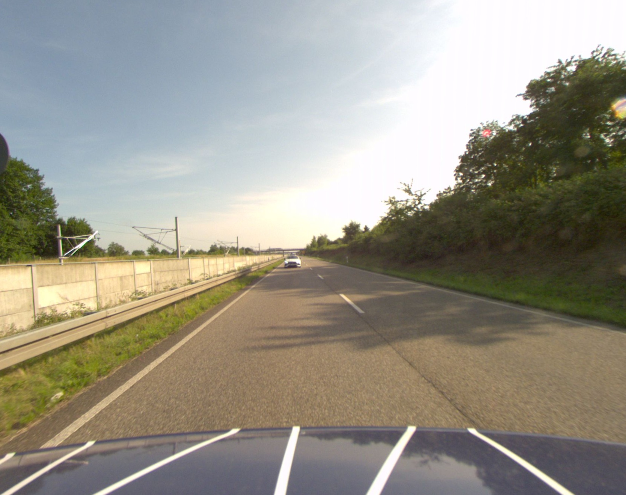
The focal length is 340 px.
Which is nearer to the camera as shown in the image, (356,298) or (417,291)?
(356,298)

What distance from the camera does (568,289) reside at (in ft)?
38.0

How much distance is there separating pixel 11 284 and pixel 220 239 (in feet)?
204

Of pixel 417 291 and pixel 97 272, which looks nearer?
pixel 417 291

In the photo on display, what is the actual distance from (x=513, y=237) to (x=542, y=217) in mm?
2979

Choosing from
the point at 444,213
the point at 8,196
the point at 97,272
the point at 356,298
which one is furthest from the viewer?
the point at 8,196

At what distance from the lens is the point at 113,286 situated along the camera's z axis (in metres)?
21.9

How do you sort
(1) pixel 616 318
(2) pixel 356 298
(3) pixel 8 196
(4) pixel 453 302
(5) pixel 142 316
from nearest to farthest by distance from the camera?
(5) pixel 142 316 < (1) pixel 616 318 < (4) pixel 453 302 < (2) pixel 356 298 < (3) pixel 8 196

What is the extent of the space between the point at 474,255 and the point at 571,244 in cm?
613

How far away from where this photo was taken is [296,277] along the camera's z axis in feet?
75.0

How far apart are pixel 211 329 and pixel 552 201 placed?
1718 centimetres

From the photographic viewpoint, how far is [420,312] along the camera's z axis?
9.27m

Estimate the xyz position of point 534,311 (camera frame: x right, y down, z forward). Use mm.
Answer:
(5327, 1566, 8528)

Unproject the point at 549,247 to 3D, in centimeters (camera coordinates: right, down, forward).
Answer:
(1133, 4, 1708)

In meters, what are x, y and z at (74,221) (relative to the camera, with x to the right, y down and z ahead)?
(-54.57, -5.79, 75.57)

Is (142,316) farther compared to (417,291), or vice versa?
(417,291)

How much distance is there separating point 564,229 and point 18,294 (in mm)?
23885

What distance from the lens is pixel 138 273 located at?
83.9 feet

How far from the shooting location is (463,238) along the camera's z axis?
2331 cm

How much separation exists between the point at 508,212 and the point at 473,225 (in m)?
3.46

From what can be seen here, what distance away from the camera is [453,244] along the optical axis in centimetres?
2429

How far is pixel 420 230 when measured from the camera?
2945 centimetres

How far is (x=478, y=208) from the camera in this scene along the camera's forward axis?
74.3ft
